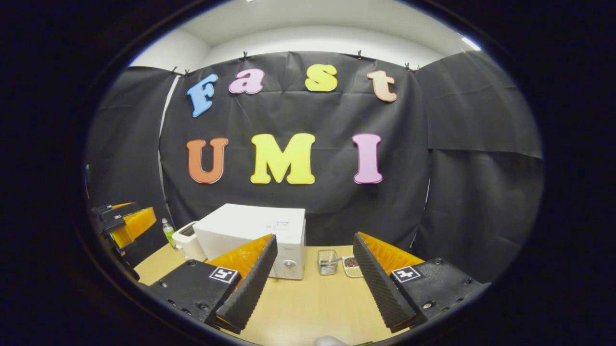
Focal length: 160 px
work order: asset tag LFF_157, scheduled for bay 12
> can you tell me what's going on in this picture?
a fisheye view shows a gripper's two black and orange fingers over a wooden table with a white box-shaped appliance, in front of a black curtain with colorful letters spelling "fast umi".
> What's the depth of the surface at x=298, y=188 in this frame, in metres?
Approximately 0.859 metres.
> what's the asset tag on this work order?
LFF_157
> Measure the closed microwave @ x=251, y=236 to the surface at x=221, y=192, straight line. (in metres)
Approximately 0.503 metres.
> What's the depth of the closed microwave @ x=251, y=236 in this frame, in metres?
Approximately 0.457 metres.
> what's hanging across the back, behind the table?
a black cloth backdrop
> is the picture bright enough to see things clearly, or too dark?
bright enough, apart from the black edges
> From this vantage point, how far off is the surface at x=390, y=202, in metres?
Approximately 0.850 metres.
